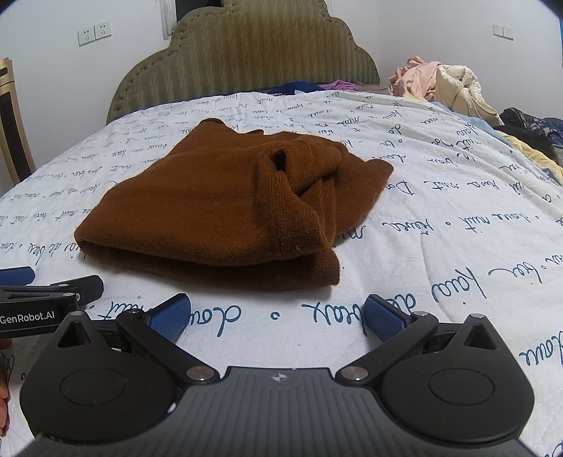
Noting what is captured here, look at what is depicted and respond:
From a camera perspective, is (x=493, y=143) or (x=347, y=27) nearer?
(x=493, y=143)

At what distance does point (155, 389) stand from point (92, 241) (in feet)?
0.54

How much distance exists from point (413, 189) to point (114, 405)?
268 millimetres

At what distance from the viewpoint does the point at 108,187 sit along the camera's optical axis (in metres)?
0.29

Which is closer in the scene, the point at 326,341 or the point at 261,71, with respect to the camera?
the point at 326,341

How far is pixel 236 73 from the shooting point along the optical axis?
1.27 meters

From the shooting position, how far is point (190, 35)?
100.1cm

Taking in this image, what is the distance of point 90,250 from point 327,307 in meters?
0.18

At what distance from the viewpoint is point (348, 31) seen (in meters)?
1.55

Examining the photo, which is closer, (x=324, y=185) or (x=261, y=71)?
(x=324, y=185)

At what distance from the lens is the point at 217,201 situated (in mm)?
170

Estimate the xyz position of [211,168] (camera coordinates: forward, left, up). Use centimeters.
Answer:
(21.9, 5.9, 5.8)

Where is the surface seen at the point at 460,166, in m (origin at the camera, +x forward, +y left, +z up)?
(0.265, -0.231, 0.088)

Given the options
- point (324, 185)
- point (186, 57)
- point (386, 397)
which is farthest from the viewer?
point (186, 57)

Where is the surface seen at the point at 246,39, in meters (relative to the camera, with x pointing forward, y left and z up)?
(1.180, 0.186, 1.123)

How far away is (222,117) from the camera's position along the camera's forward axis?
0.55 meters

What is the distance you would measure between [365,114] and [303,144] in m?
0.39

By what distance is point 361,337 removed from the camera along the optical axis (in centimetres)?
12.3

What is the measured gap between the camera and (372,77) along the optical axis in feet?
6.36

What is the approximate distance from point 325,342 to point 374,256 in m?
0.07

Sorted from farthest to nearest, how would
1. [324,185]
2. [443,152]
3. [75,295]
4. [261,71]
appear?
[261,71] → [443,152] → [324,185] → [75,295]

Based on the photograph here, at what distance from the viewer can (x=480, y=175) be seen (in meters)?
0.24

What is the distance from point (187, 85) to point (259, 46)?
19.98 inches
